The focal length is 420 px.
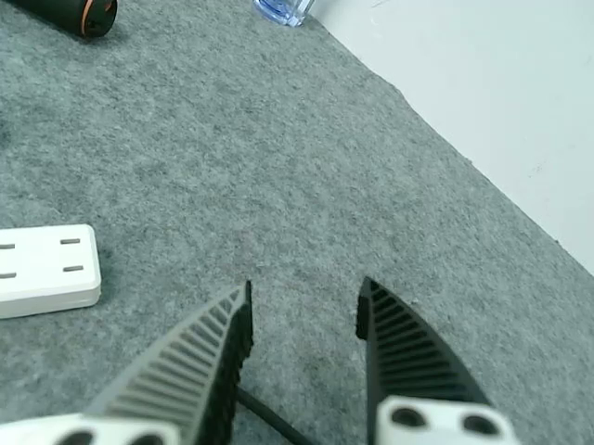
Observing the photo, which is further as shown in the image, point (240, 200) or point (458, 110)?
point (458, 110)

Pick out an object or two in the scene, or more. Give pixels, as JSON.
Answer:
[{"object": "black cable", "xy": [270, 417]}]

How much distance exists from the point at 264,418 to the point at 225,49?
26.9 centimetres

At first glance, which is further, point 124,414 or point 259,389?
point 259,389

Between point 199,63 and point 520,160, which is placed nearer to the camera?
point 199,63

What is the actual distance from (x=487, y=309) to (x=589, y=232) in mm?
197

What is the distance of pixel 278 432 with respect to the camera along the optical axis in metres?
0.19

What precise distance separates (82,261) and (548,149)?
1.371 feet

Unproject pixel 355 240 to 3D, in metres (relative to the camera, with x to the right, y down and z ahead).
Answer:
(0.041, 0.011, 0.284)

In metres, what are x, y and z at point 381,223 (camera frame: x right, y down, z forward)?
(0.064, 0.000, 0.310)

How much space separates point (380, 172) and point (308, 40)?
161mm

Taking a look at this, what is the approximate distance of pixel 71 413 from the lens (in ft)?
0.51

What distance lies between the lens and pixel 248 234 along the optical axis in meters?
0.24

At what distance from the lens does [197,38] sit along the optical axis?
32.0 centimetres

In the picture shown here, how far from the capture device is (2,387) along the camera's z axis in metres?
0.15

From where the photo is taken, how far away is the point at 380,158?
35.6 cm

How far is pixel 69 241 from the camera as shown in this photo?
6.58 inches

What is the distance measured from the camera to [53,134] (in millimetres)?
215
